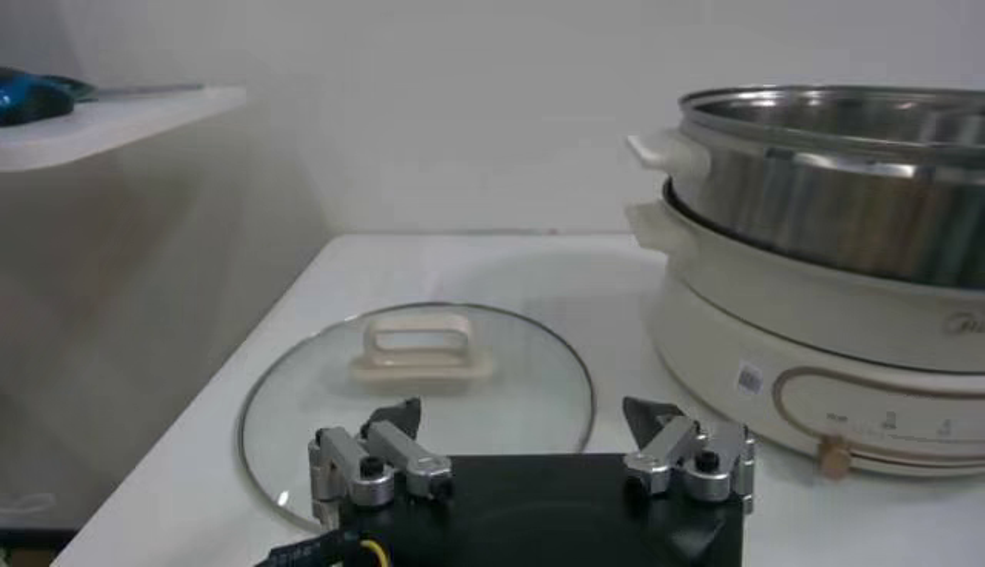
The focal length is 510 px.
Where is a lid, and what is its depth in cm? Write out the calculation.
Position in the image: (497, 378)
Edges: (239, 451), (574, 352)
Size in pixels = √((574 − 239)² + (451 − 352)²) = 349 px
True size ≈ 28.4 cm
Depth = focal length × true size / size in pixels = 510 × 28.4 / 349 = 41.5 cm
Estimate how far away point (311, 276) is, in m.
0.622
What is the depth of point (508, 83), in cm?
64.5
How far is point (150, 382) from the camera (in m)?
0.898
